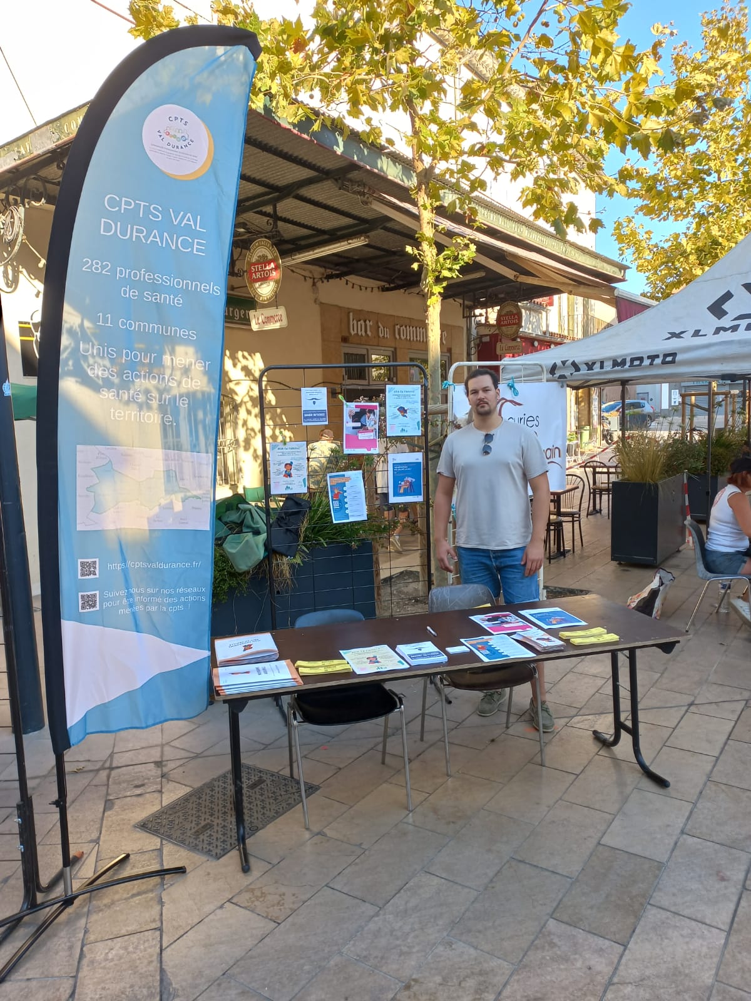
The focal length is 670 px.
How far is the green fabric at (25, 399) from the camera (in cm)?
397.5
